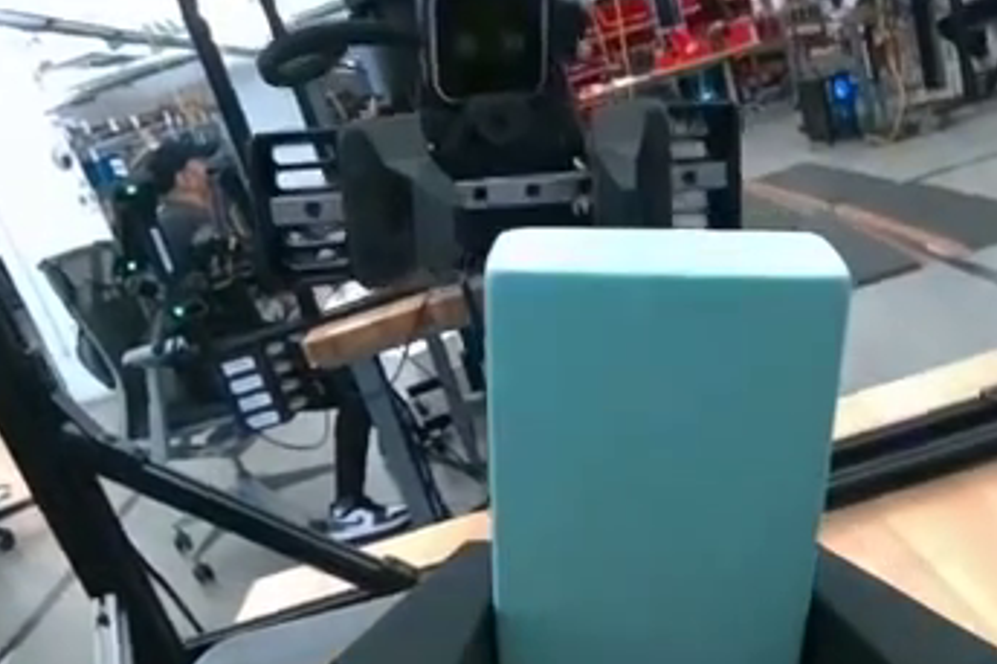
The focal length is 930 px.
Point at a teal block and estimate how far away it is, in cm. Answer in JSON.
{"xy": [665, 523], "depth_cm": 8.7}
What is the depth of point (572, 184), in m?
0.37
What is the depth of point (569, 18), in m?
0.37
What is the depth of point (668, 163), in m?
0.34
